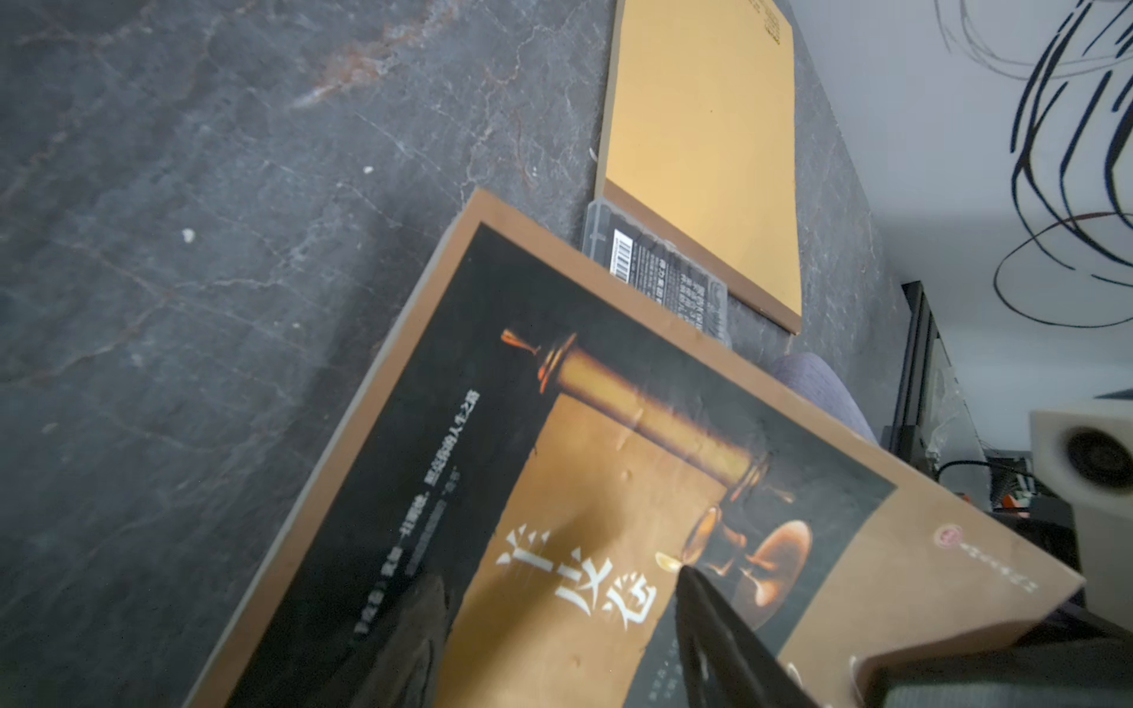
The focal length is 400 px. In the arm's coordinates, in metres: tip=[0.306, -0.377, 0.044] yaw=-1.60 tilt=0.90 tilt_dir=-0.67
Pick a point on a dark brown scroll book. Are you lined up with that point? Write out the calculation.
Dark brown scroll book: at (560, 451)
Spot straight below the gripper: (557, 579)
Offset right in the image ~ -0.004 m
Offset up in the image ~ 0.029 m
Image right, in the arm's axes = (cos(yaw), sin(yaw)) = (cos(-1.60), sin(-1.60)) = (-0.029, -1.000)
Image up, in the arm's axes = (-sin(yaw), cos(yaw)) = (1.000, -0.029)
Move = offset right * image right + offset up * image up = -0.004 * (-0.029, -1.000) + 0.029 * (1.000, -0.029) = (0.029, 0.003) m
Goal = tip + move = (0.306, -0.377) + (0.029, 0.003) = (0.335, -0.374) m
Length of the move = sqrt(0.029**2 + 0.003**2) = 0.029 m
Lined up (within 0.02 m)? 0.029 >= 0.02, so no
